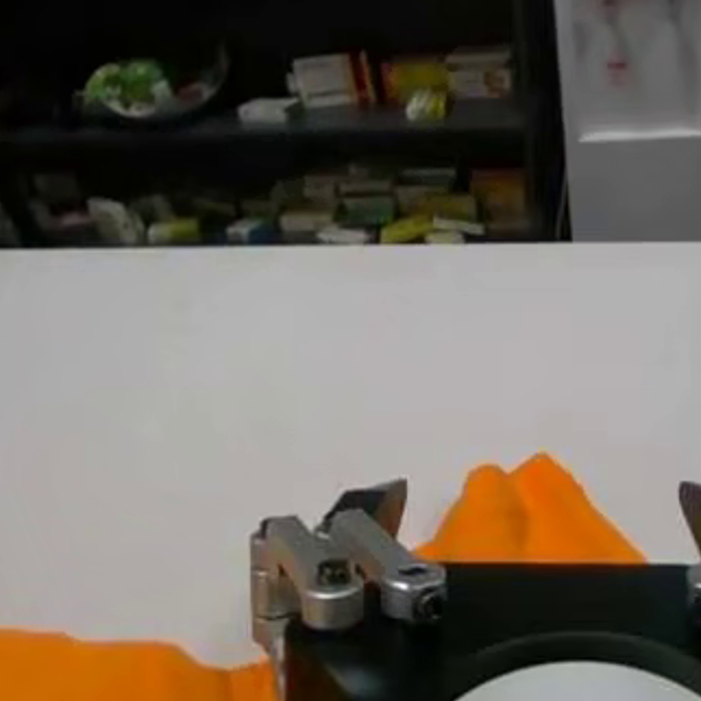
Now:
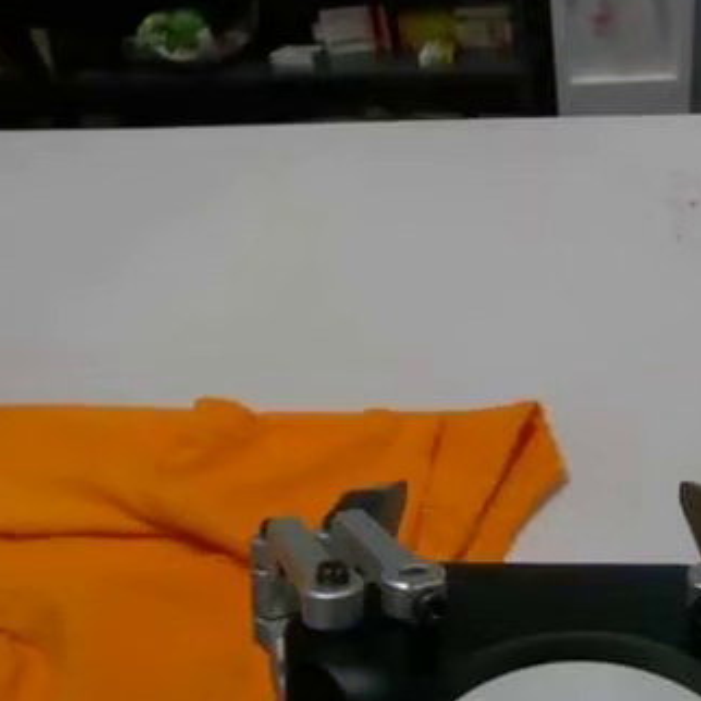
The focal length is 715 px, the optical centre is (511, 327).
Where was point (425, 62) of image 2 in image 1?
[413, 115]
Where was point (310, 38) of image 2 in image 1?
[284, 89]
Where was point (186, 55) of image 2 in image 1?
[142, 110]
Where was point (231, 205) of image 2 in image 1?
[74, 414]
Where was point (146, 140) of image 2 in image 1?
out of view
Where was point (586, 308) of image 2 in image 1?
out of view
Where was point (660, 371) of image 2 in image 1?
out of view
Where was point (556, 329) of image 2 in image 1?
out of view
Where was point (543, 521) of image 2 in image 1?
out of view
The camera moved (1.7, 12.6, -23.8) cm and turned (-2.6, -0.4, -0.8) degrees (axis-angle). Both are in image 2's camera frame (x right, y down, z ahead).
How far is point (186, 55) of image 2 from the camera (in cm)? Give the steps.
Match in image 1: (142, 110)
Lens distortion: small
Without the rotation = (142, 110) rotated by (2.6, 0.4, 0.8) degrees = (146, 70)
Shift in x = 146 - 186 = -40 px
Pixels from centre = 146 - 511 = -365 px
Depth = (focal length × move right - pixels from centre × move ahead) / shift = (715 × 1.7 - (-365) × (-23.8)) / (-40) = (1215.5 - 8687) / (-40) = -7471.5 / (-40) = 186.8 cm
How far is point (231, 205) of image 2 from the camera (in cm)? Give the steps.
Match in image 1: (74, 414)
Lens distortion: small
Without the rotation = (74, 414) rotated by (2.6, 0.4, 0.8) degrees = (82, 375)
Shift in y = 375 - 205 = 170 px
Pixels from centre = 375 - 327 = 48 px
Depth = (focal length × move down - pixels from centre × move ahead) / shift = (715 × 12.6 - 48 × (-23.8)) / 170 = (9009 - (-1142.4)) / 170 = 10151.4 / 170 = 59.7 cm
